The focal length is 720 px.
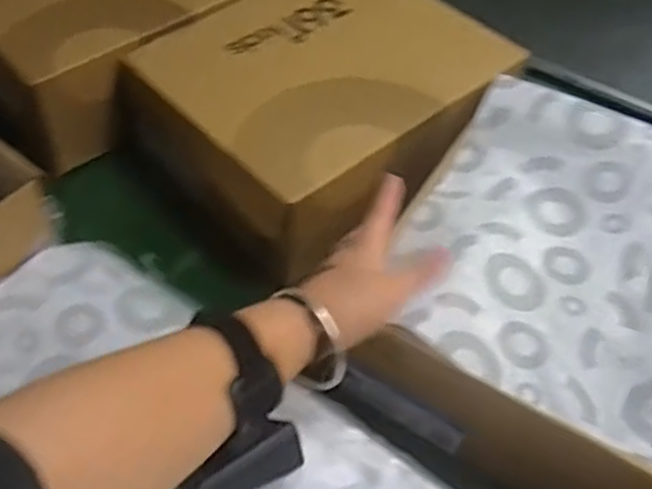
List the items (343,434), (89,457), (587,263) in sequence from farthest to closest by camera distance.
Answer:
(587,263) > (343,434) > (89,457)

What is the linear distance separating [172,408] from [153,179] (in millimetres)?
372

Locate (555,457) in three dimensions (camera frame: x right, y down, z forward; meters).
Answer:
(0.150, 0.141, 0.504)

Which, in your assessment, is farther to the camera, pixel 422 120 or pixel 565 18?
pixel 565 18

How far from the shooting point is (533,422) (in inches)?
19.75

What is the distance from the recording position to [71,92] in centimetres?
62.3

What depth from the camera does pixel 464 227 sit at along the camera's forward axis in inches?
22.13

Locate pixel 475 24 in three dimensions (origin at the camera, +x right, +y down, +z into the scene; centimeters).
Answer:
(13.7, -20.4, 67.9)

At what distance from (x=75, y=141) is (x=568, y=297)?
1.483ft

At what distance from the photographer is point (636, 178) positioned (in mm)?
591

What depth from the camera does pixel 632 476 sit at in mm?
484

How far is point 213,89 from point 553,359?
0.339 meters

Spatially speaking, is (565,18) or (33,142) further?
(565,18)

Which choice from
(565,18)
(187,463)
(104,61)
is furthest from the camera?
(565,18)

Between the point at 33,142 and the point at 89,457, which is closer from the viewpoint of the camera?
the point at 89,457

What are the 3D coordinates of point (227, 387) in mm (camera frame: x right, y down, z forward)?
(-50, 72, 366)

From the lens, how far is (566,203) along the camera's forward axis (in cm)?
59.8

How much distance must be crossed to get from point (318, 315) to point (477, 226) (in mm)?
200

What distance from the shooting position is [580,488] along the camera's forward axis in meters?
0.503

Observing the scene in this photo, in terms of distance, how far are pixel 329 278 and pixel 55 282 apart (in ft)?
0.719

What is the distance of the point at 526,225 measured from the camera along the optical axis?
58.1 cm

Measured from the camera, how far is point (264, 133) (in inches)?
22.86

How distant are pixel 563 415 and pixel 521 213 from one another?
16.6 cm
